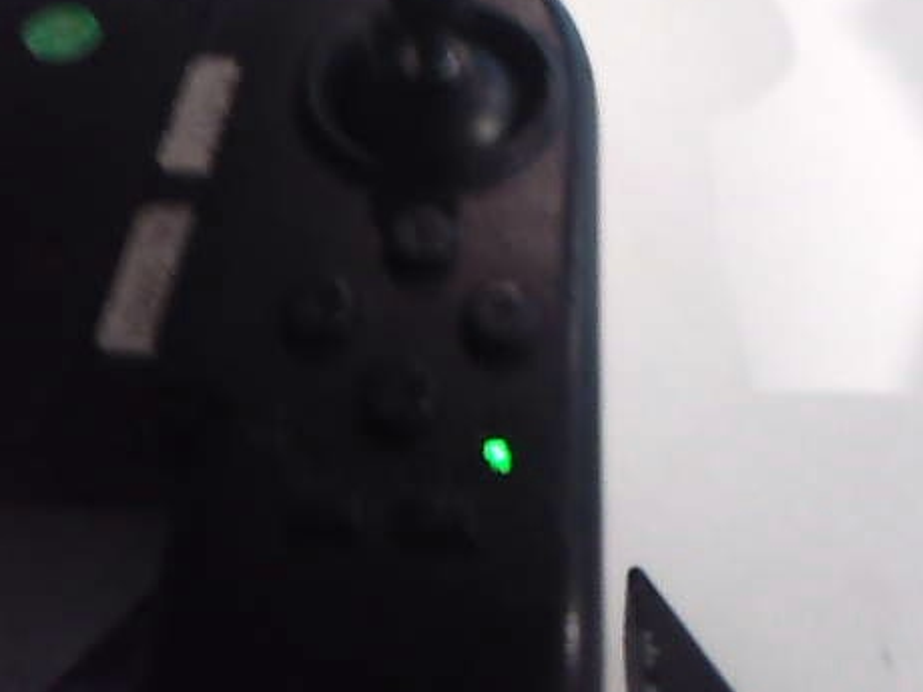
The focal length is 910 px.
To line up with the gripper, the remote control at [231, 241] should be shifted sideways, as seen in the image, to the right.
Gripper direction (vertical, image) to get closer to the remote control: up.
